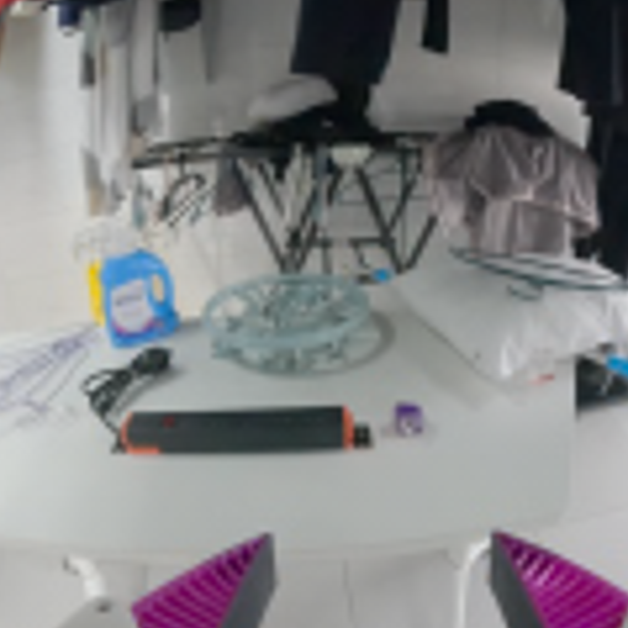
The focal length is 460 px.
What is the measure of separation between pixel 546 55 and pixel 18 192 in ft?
8.218

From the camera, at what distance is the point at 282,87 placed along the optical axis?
4.892 ft

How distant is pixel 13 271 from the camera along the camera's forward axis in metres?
1.994

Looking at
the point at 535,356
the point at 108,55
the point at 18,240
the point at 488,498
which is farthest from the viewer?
the point at 18,240

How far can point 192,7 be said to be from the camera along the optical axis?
1.321m

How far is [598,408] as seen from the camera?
1.881m

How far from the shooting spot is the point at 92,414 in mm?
699

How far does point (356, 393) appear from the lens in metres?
0.728

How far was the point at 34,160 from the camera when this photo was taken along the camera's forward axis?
175.5cm

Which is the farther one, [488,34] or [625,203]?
[488,34]

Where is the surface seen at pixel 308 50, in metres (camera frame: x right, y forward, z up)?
(-0.021, 0.563, 0.366)

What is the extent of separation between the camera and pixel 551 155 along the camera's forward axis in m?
1.288

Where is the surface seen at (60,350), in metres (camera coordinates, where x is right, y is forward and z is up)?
(-0.562, 0.901, -0.063)

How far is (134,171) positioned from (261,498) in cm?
114.6

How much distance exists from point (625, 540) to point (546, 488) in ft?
3.813

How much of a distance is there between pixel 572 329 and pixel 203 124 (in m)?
1.618

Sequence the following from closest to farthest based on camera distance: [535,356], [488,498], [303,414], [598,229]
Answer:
[488,498], [303,414], [535,356], [598,229]

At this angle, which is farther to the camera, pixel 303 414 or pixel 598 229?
pixel 598 229

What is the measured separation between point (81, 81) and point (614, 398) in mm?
2558

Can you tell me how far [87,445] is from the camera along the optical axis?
24.62 inches

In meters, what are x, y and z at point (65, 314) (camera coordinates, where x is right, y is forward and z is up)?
(-1.292, 2.138, 0.036)

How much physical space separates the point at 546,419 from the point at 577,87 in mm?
1211

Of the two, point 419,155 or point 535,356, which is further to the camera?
point 419,155
